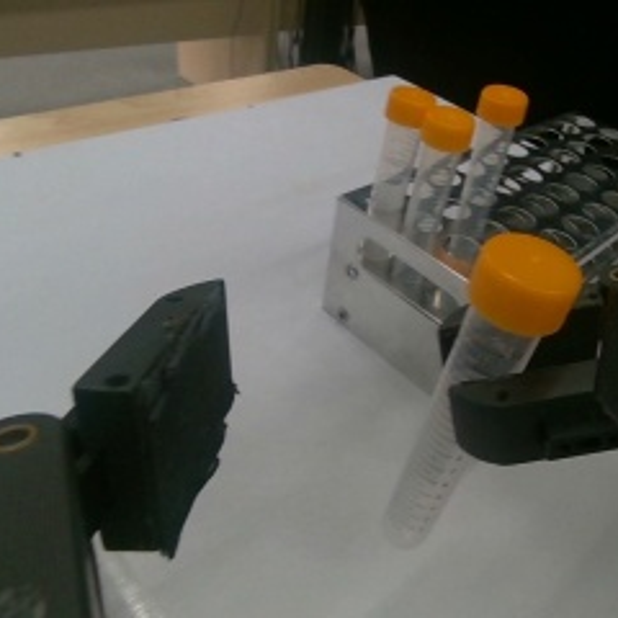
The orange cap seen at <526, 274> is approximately 2.0 centimetres in width.
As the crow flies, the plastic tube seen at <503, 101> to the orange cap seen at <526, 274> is 16.6 centimetres.
